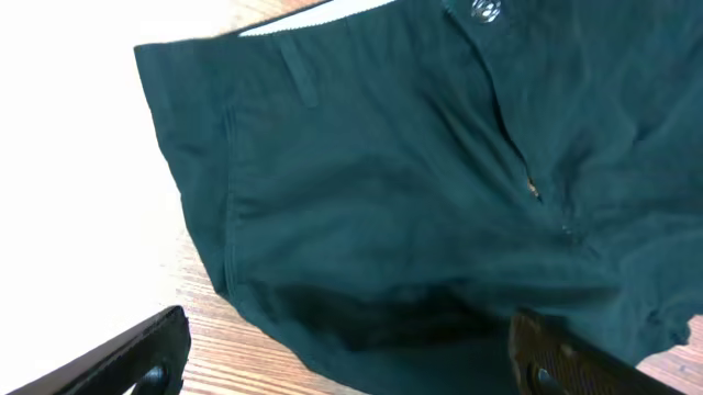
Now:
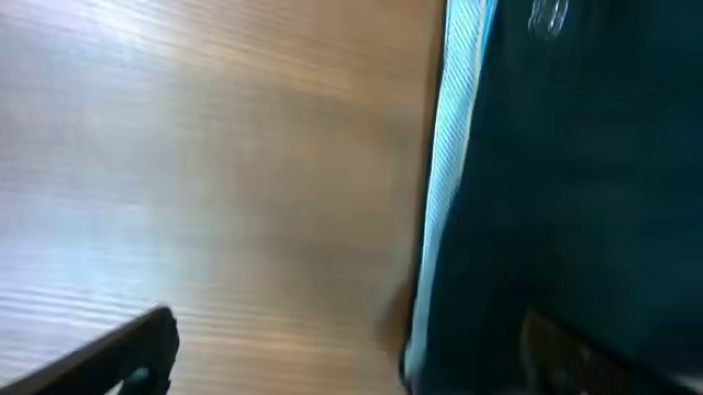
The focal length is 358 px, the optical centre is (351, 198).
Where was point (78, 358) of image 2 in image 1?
on the gripper
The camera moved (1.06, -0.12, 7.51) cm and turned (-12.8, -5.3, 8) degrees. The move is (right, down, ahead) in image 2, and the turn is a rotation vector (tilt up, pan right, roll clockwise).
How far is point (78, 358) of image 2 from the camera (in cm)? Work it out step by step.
In image 1: it moves with the camera, so can't triangulate
Estimated depth: about 6.5 cm
